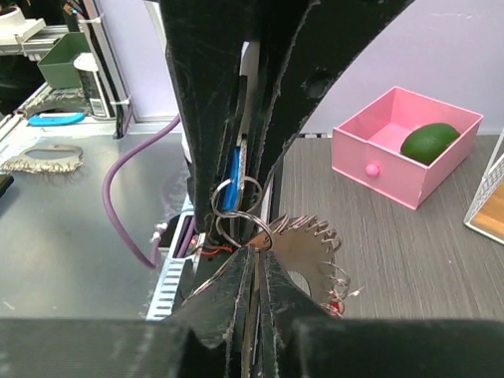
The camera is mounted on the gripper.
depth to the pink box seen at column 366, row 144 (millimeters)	539
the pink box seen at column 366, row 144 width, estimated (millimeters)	168
